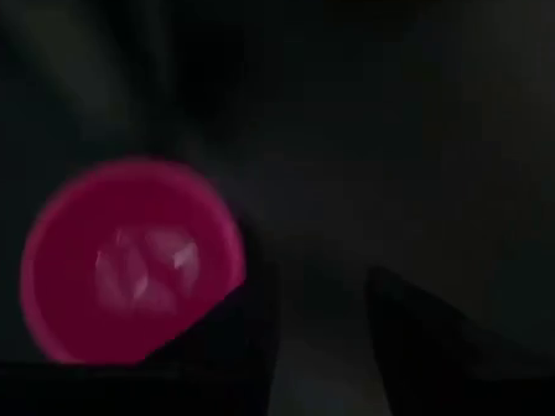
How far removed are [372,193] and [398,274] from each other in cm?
5.1

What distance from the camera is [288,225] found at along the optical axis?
249 millimetres

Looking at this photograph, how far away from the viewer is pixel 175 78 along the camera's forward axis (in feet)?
0.873

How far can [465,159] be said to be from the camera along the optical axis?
0.807 feet

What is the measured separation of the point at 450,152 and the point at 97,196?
213 millimetres

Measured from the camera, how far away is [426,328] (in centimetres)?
6.8

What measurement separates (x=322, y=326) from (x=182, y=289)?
0.086m

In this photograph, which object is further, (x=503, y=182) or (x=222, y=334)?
(x=503, y=182)

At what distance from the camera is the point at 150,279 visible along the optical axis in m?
0.243

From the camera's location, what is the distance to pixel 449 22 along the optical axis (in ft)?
0.845

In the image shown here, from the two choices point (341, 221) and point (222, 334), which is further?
point (341, 221)

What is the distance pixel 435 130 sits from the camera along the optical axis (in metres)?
0.250

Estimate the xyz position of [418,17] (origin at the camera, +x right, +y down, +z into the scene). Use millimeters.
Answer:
(92, -124, 259)

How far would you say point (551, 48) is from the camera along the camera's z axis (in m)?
0.250

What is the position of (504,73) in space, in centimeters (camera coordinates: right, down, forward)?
(14.5, -8.5, 25.1)

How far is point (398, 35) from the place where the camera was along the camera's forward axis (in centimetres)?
25.9

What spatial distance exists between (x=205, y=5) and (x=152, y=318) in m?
0.206

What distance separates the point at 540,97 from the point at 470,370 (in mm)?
254

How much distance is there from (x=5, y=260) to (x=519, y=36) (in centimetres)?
35.9

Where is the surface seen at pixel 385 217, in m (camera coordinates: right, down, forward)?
(0.066, 0.006, 0.245)
